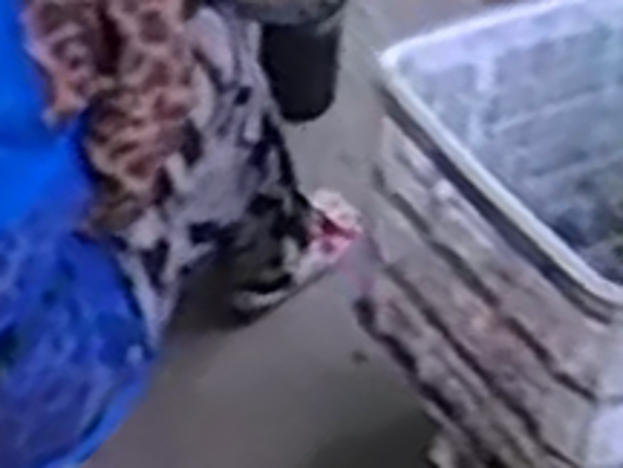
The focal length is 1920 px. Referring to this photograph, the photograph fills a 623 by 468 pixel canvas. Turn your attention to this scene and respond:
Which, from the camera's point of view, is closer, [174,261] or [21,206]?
[21,206]

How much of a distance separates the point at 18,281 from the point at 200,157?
36.6 cm

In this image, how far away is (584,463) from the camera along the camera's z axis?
145.7 centimetres

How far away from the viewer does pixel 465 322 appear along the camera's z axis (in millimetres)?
1546

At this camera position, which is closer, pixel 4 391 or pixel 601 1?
pixel 4 391

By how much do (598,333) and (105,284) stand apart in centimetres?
41.5

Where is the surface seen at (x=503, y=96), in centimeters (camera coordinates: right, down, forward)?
(17.0, -12.2, 170.3)

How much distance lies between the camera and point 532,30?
166.7 centimetres

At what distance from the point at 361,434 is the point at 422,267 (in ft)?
1.716

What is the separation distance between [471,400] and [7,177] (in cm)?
43.6

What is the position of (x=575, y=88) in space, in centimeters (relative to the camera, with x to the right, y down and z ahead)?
(24.1, -13.3, 174.8)

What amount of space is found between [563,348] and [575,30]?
0.391m

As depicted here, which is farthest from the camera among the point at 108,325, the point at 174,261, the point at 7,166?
the point at 174,261

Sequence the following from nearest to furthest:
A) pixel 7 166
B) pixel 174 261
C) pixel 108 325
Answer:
pixel 7 166 → pixel 108 325 → pixel 174 261

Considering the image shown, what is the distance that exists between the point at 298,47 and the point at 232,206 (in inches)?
21.08

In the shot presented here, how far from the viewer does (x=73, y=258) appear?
1504 millimetres

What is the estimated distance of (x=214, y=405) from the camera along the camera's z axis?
2.087 m

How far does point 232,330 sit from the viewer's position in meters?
2.092

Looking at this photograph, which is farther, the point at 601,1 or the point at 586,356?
the point at 601,1

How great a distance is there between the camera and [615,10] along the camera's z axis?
172.6 centimetres

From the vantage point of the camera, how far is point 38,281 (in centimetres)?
146.5

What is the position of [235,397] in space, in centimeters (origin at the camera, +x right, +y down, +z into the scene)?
(-8.3, 17.8, 209.9)

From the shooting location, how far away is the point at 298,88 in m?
2.470
